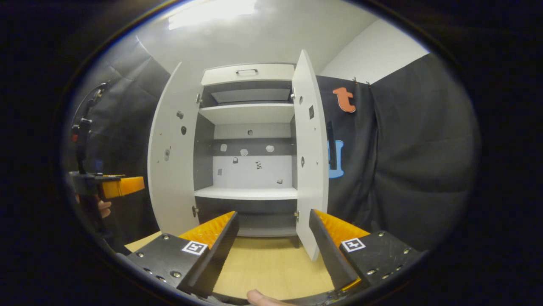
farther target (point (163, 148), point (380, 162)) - point (380, 162)
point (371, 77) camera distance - 89 centimetres
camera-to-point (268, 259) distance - 47 centimetres
